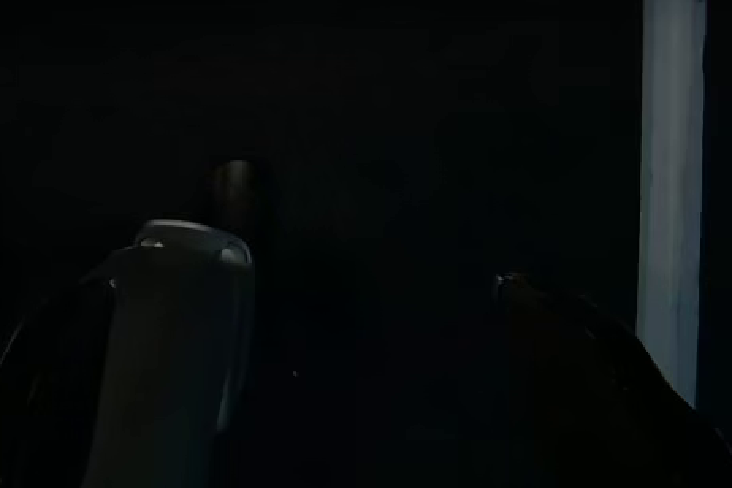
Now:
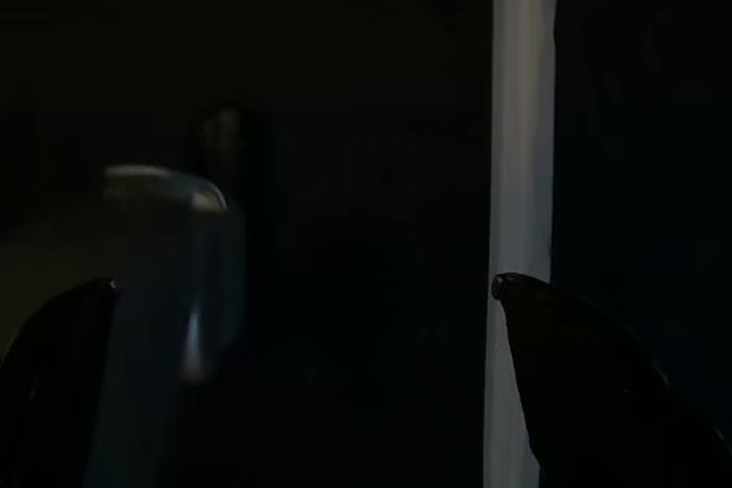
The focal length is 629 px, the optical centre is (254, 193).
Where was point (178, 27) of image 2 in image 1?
[336, 69]
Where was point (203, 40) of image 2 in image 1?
[361, 81]
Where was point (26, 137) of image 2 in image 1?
[184, 179]
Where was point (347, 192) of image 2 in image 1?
[500, 225]
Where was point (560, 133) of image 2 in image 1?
[710, 162]
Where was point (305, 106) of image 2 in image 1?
[459, 143]
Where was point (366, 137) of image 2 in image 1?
[519, 170]
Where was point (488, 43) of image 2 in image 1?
[639, 76]
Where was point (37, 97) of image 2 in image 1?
[195, 140]
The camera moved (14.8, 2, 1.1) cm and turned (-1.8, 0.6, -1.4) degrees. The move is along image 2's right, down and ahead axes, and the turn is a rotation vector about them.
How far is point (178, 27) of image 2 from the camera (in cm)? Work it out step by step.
In image 1: (336, 69)
Lens distortion: small
With the camera's turn undone = (336, 69) rotated by (1.8, -0.6, 1.4) degrees = (333, 50)
Disparity in x = 333 - 178 = 155 px
Pixels from centre = 333 - 254 = 79 px
Depth = (focal length · move right - pixels from centre · move ahead) / disparity = (629 · 14.8 - 79 · 1.1) / 155 = (9309.2 - 86.9) / 155 = 9222.3 / 155 = 59.5 cm
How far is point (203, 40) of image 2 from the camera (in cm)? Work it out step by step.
In image 1: (361, 81)
Lens distortion: small
With the camera's turn undone = (361, 81) rotated by (1.8, -0.6, 1.4) degrees = (358, 63)
Disparity in x = 358 - 203 = 155 px
Pixels from centre = 358 - 254 = 104 px
Depth = (focal length · move right - pixels from centre · move ahead) / disparity = (629 · 14.8 - 104 · 1.1) / 155 = (9309.2 - 114.4) / 155 = 9194.8 / 155 = 59.3 cm
